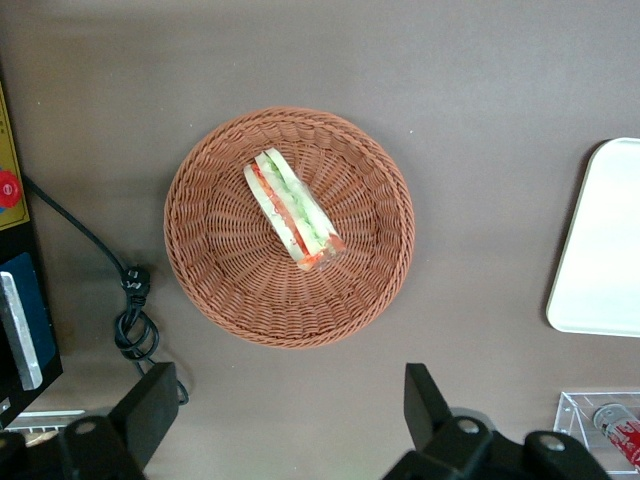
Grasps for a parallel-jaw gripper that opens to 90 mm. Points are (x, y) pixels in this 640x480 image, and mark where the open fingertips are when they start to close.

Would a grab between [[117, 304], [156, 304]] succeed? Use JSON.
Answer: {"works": true}

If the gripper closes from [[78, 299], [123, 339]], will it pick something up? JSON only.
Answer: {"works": false, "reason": "finger_hits_object"}

